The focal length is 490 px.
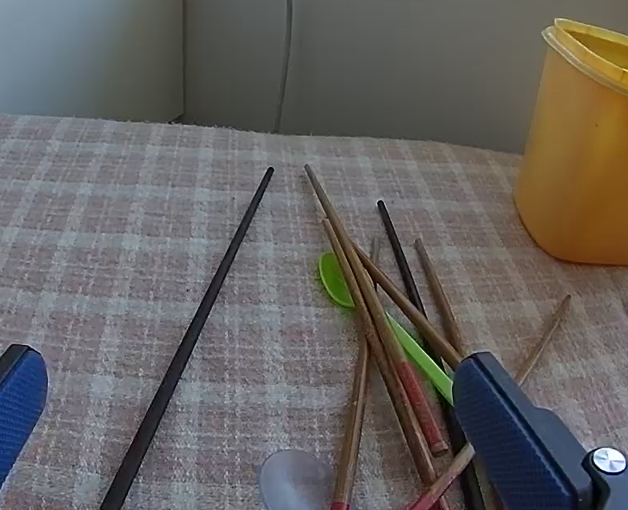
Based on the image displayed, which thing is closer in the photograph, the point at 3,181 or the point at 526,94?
the point at 3,181

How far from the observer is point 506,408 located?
8.3cm

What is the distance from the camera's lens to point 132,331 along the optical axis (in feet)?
0.693

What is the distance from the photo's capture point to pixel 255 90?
0.525 m

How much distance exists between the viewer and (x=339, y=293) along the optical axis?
0.818ft

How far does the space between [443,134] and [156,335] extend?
35.0 centimetres

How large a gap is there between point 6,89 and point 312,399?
384 mm

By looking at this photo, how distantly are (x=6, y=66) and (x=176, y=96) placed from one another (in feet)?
0.827

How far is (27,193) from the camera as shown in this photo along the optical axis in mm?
258

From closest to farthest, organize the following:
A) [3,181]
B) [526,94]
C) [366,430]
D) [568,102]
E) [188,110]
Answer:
[366,430]
[568,102]
[3,181]
[526,94]
[188,110]

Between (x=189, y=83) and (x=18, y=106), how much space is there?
0.226 meters

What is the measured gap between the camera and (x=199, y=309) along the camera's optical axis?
0.734 ft

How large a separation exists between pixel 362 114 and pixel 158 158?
250mm

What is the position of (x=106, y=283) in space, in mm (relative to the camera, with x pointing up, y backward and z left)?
(-15, -226, 101)

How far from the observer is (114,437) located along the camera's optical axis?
17.4cm

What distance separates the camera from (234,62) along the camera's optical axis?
0.517 m

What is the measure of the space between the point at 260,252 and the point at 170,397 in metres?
0.097

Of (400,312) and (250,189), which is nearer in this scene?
(400,312)

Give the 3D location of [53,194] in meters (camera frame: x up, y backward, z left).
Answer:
(0.035, -0.262, 0.153)

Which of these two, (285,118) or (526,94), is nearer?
(526,94)

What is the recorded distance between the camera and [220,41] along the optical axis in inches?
20.08

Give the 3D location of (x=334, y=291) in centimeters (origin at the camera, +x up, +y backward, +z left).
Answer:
(-1.9, -25.0, -1.1)

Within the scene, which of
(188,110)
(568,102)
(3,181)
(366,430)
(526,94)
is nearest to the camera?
(366,430)
